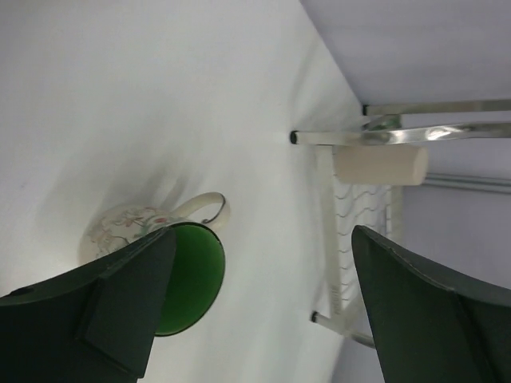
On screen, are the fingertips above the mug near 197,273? Yes.
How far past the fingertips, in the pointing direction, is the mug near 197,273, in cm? Something like 6.3cm.
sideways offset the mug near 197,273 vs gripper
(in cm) That's 6.7cm to the left.
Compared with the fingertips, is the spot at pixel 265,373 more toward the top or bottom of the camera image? The spot at pixel 265,373 is nearer the bottom of the camera image than the fingertips.
